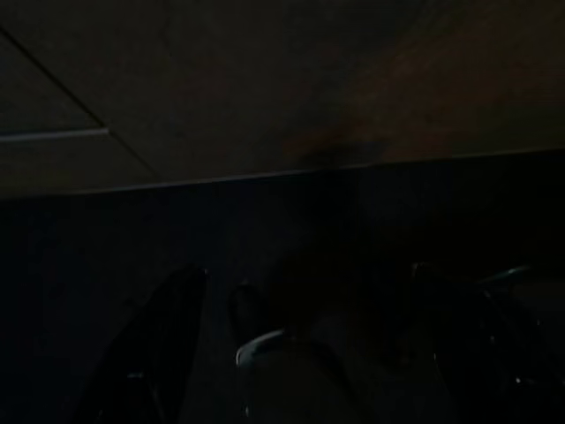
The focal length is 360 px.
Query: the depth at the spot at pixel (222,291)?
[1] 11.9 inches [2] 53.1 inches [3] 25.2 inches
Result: [3] 25.2 inches
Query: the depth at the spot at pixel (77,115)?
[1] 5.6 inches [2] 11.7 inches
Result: [2] 11.7 inches
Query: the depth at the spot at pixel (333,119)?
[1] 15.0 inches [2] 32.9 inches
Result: [1] 15.0 inches
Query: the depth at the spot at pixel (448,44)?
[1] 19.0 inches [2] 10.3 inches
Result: [2] 10.3 inches
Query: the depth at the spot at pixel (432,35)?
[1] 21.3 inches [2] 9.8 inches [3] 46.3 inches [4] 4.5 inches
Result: [2] 9.8 inches
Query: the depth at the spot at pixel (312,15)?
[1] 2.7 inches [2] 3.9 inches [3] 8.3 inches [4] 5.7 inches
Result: [3] 8.3 inches
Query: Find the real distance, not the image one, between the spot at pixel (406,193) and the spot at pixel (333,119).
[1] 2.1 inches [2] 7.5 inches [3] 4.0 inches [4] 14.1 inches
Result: [4] 14.1 inches
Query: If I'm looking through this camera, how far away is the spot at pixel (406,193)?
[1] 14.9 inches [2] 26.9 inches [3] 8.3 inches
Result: [2] 26.9 inches
